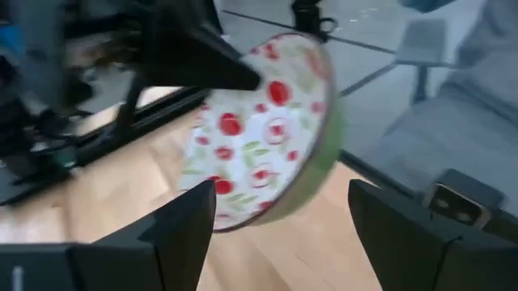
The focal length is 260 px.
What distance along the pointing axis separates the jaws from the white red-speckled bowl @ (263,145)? About 6.8 centimetres, forward only.
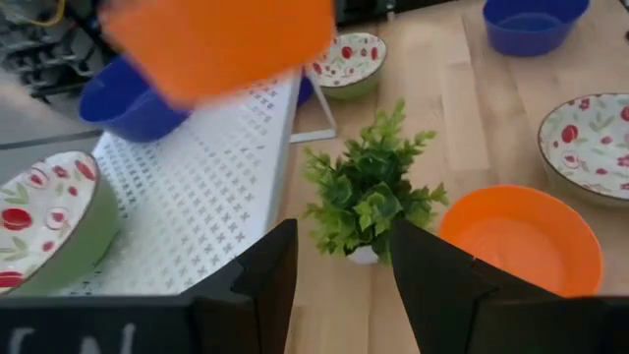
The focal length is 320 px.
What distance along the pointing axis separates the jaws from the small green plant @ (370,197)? About 10.5 centimetres, forward only.
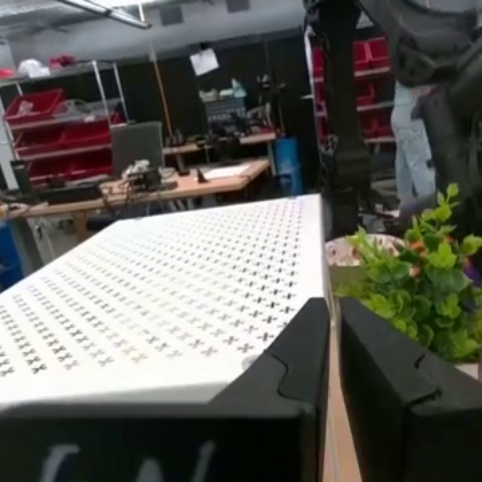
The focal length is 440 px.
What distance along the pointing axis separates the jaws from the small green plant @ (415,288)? About 15.5 centimetres, forward only.
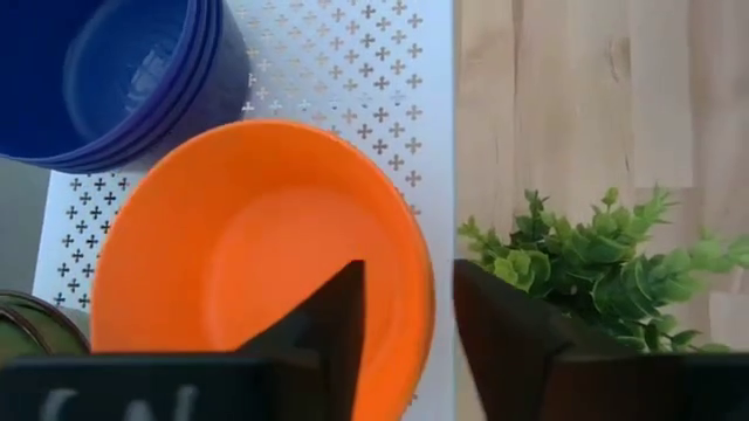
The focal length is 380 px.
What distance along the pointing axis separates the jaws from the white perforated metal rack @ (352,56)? About 10.9 centimetres, forward only.
